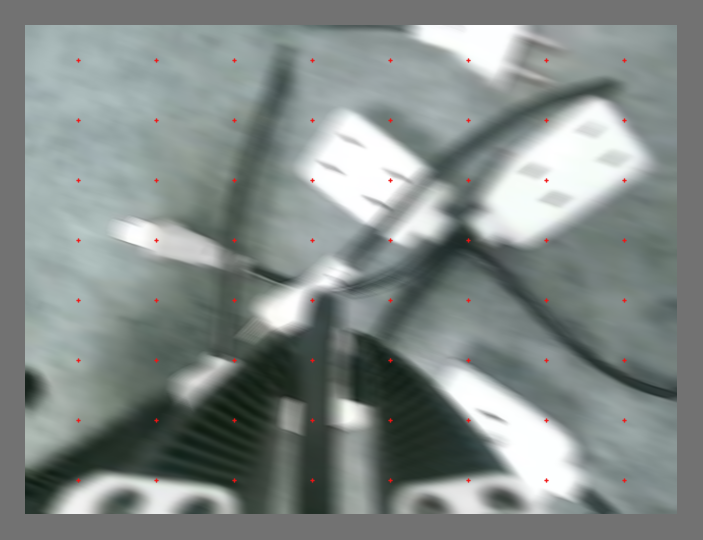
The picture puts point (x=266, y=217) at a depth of 20 cm.
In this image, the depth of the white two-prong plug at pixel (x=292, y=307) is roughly 18 cm.
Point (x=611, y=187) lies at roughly 15 cm from the camera.
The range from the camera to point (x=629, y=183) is 17 cm.
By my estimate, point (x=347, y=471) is 19 cm from the camera.
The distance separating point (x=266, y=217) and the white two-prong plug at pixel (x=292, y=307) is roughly 4 cm.
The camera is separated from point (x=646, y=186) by 17 cm.
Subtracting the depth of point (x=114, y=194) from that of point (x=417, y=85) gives -3 cm.
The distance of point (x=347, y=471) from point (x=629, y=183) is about 16 cm.
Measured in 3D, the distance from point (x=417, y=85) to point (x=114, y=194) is 14 cm.
